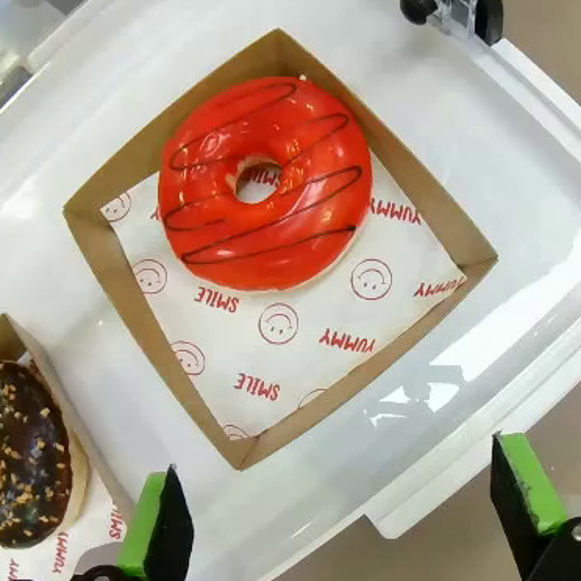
If I want a cropped picture showing the chocolate donut near column 13, row 467 without the red donut near column 274, row 244, should I cut from the left or right side?
A: left B: right
B
Measuring how far the red donut near column 274, row 244 is from the chocolate donut near column 13, row 467, with the tape's end hooked on the chocolate donut near column 13, row 467, which way does the tape run across the photo: left or right?
A: right B: left
A
